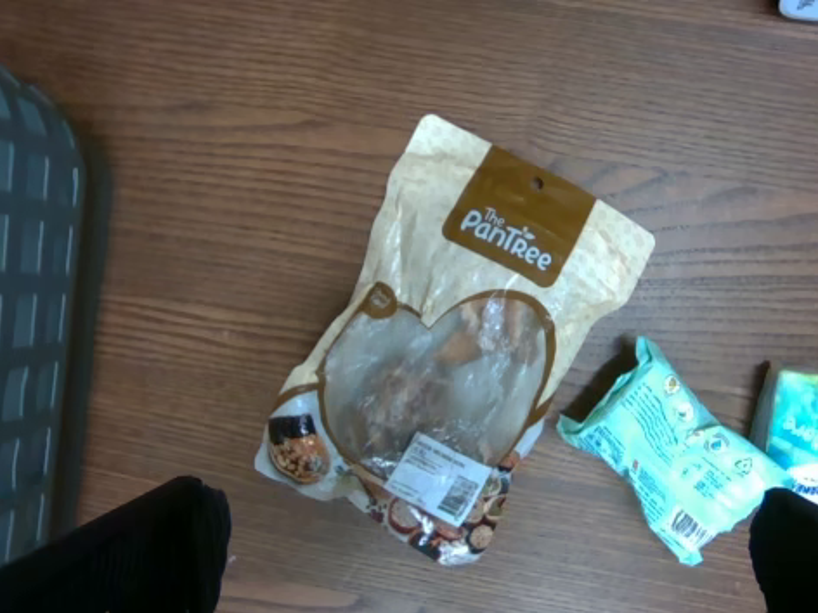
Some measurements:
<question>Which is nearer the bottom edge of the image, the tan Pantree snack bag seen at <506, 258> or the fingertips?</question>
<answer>The fingertips are closer to the bottom edge than the tan Pantree snack bag seen at <506, 258>.</answer>
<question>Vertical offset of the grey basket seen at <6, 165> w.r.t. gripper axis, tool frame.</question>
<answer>A correction of 2.2 centimeters up.</answer>
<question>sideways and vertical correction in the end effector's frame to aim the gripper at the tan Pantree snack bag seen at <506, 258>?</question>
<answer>It's 1.3 centimeters right and 3.6 centimeters down in the gripper's frame.</answer>
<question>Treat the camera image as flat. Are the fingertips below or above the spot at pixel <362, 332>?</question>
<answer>In the camera image, the fingertips are below the spot at pixel <362, 332>.</answer>
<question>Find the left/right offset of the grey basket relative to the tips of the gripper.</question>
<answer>Should be 21.3 centimeters left.</answer>
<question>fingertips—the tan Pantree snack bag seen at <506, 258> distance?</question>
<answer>22.0 centimeters away.</answer>
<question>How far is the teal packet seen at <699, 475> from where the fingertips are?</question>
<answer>25.3 centimeters, roughly.</answer>
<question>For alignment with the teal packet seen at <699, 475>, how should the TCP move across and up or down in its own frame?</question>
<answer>The alignment correction needed for the teal packet seen at <699, 475> in the tool frame is 12.0 centimeters right and 14.5 centimeters down.</answer>
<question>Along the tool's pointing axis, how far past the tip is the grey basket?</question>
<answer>18.1 centimeters along the approach axis.</answer>
